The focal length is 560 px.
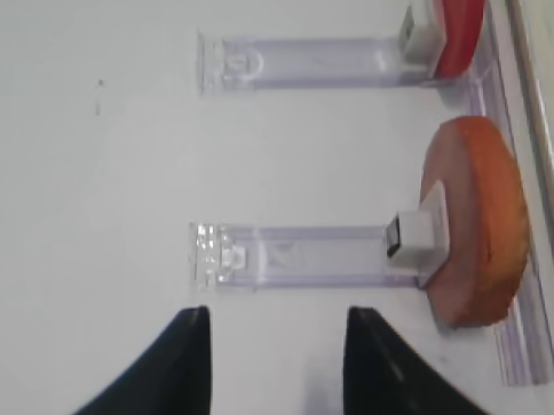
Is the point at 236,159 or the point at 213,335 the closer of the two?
the point at 213,335

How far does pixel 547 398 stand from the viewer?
0.934 ft

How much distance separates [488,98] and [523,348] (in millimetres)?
148

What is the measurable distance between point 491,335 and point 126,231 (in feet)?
0.673

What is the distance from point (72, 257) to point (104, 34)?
15.0 centimetres

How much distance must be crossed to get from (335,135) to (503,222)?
142 millimetres

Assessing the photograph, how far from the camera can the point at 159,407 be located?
3.09 inches

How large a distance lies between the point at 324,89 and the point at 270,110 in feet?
0.120

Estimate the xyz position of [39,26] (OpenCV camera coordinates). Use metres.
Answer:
(-0.155, -0.118, 0.367)

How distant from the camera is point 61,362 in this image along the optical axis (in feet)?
0.949

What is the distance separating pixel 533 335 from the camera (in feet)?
0.966

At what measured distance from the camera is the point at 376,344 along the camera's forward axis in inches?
3.86

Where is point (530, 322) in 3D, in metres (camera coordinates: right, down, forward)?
(0.132, 0.060, 0.297)

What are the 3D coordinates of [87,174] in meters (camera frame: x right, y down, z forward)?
(-0.111, -0.019, 0.328)

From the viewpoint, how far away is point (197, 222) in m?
0.317

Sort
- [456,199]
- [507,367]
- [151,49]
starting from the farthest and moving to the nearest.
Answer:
[151,49] > [507,367] > [456,199]

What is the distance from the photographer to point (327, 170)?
1.082ft

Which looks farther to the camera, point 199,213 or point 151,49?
point 151,49

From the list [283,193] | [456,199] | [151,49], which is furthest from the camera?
[151,49]

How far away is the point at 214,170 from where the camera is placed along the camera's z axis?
32.9cm

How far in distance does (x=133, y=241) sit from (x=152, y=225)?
14 mm

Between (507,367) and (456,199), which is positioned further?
(507,367)

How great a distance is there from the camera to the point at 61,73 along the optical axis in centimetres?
35.4
